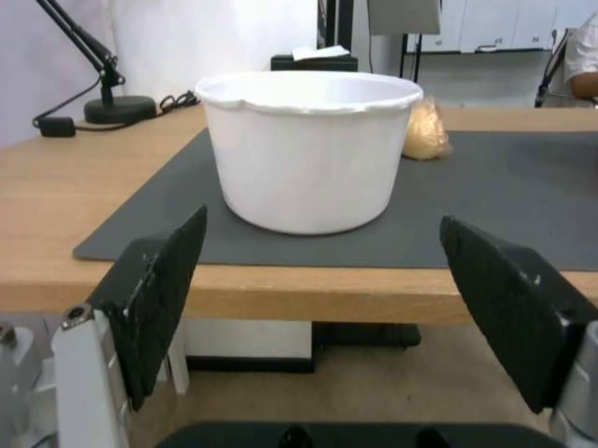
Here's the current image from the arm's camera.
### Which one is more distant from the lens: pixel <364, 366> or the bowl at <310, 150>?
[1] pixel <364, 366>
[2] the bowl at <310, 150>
1

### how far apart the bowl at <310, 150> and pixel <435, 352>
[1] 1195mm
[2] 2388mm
1

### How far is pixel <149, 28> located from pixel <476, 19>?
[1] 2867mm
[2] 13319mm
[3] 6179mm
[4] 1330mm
1

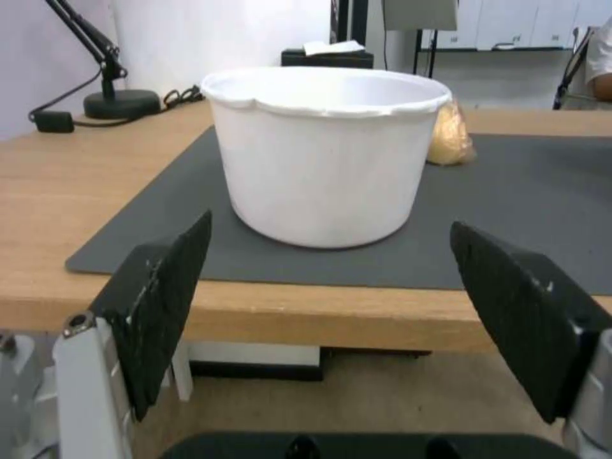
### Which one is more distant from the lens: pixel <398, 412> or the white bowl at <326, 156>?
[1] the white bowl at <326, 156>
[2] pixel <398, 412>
2

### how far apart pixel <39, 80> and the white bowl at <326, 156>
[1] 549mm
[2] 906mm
2

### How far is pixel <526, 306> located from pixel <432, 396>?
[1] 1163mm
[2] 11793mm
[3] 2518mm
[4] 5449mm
1

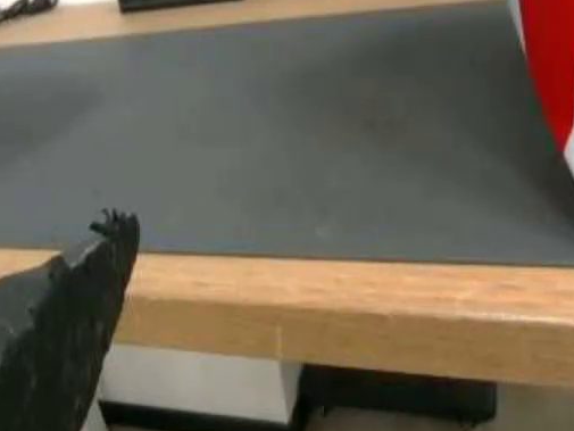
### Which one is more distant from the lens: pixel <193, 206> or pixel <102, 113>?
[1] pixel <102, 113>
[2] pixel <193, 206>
1

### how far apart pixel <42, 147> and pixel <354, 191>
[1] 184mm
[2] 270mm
2

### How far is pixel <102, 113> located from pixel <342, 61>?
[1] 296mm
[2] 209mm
2

